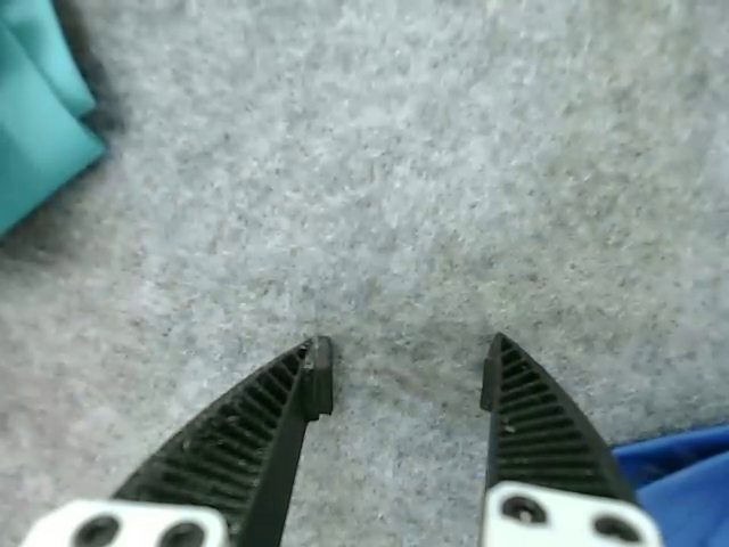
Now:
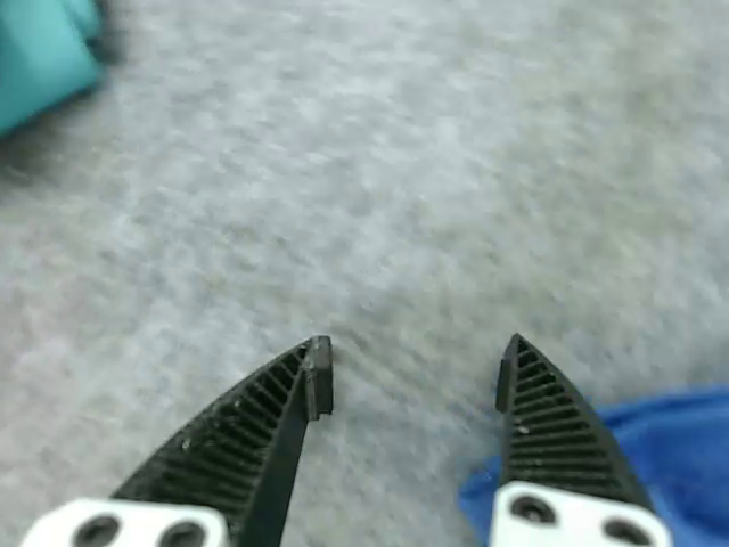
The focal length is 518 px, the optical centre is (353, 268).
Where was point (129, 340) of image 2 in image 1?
[169, 400]
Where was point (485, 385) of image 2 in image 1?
hidden
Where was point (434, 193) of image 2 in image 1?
[467, 224]
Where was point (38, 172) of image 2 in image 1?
[58, 251]
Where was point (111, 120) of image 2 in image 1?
[121, 189]
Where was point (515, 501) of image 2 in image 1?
on the gripper
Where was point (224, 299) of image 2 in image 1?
[258, 354]
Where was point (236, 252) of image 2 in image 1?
[264, 307]
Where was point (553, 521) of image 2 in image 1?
on the gripper
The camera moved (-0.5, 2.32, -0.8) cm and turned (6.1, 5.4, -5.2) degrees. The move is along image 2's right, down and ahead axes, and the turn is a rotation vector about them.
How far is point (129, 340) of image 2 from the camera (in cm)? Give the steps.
In image 1: (169, 400)
Lens distortion: small
With the camera's turn undone = (169, 400) rotated by (-6.1, -5.4, 5.2) degrees = (90, 446)
Shift in y = 446 - 340 = 106 px
Pixels from centre = 446 - 268 = 178 px
Depth = (focal length × move down - pixels from centre × move ahead) / shift = (518 × 2.32 - 178 × (-0.8)) / 106 = (1201.76 - (-142.4)) / 106 = 1344.16 / 106 = 12.7 cm
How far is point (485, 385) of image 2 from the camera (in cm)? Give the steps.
In image 1: hidden, so can't triangulate
Depth by eye ≈ 13.7 cm
